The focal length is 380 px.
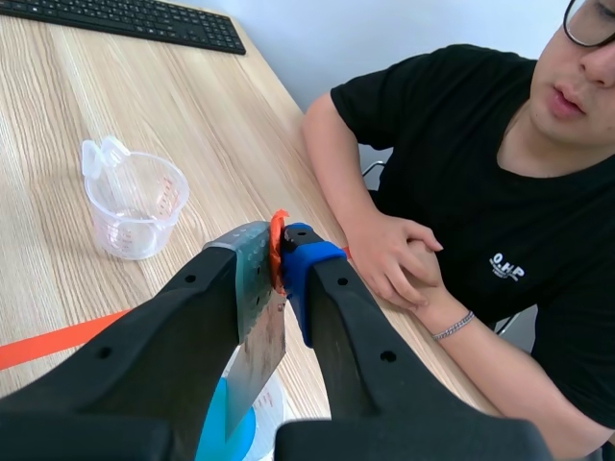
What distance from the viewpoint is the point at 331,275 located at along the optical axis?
0.095 m

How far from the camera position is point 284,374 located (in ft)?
1.352

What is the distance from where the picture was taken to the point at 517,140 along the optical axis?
530mm

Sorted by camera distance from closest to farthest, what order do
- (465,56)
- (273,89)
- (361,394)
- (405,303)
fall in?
(361,394), (405,303), (465,56), (273,89)

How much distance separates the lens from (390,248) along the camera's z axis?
0.519 meters

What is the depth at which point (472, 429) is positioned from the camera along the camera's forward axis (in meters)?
0.044

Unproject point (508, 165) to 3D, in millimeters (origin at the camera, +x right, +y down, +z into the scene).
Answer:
(283, -91, 541)

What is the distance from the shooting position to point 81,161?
0.457m

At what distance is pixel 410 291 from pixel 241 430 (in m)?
0.280

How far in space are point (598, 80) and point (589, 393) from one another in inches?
14.55

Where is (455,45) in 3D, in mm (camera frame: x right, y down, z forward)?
(228, -293, 597)

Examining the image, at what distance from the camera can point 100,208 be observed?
336 millimetres

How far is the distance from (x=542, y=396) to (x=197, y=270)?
1.781 feet

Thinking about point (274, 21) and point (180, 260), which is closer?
point (180, 260)

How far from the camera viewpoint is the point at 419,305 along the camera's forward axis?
20.92 inches

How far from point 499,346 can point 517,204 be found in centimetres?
20.1

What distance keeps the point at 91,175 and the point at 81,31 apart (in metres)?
0.396

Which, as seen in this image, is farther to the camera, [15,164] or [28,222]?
[15,164]

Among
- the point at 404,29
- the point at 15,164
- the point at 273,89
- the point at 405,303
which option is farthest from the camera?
the point at 404,29

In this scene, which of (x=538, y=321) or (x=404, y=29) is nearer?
(x=538, y=321)

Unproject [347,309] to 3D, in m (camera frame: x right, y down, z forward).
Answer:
(0.007, 0.017, 0.080)

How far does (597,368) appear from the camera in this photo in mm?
462

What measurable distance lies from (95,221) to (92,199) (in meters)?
0.036
